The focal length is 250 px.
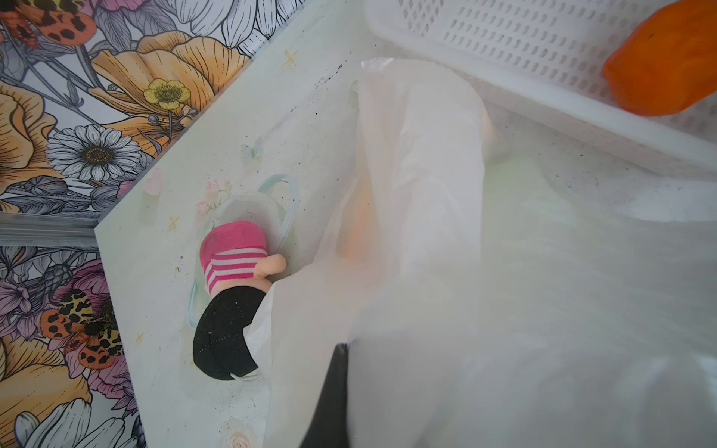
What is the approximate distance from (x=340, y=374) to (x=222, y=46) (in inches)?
19.32

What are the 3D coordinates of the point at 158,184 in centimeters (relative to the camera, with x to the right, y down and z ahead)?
(-35.6, -5.3, 46.9)

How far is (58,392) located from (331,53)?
0.653 metres

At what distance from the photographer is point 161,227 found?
0.453 meters

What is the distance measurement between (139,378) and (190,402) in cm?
12.3

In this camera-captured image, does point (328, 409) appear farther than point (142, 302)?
No

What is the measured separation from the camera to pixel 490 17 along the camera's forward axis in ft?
0.953

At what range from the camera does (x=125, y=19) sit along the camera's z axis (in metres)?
0.323

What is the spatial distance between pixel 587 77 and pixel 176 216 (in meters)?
0.590

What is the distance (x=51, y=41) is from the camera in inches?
12.01

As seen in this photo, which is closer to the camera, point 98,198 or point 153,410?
point 153,410

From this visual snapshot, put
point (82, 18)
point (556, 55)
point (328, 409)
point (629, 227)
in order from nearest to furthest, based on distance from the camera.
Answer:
point (328, 409) < point (629, 227) < point (556, 55) < point (82, 18)

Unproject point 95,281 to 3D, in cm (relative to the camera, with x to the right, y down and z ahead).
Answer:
(-52.6, 12.8, 52.1)

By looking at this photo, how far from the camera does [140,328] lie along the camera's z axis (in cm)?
44.4

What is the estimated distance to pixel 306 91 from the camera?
37.5 cm

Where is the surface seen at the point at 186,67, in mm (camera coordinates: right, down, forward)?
(-262, -223, 404)

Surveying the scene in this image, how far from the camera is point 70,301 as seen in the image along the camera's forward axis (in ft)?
1.544

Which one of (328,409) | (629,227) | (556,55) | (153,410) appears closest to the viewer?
(328,409)

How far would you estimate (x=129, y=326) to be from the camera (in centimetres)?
45.4

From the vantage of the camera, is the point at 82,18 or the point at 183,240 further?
the point at 183,240

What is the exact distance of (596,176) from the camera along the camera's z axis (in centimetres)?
24.6

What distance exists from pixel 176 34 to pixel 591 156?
1.767ft

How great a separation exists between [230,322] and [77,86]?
0.385 metres
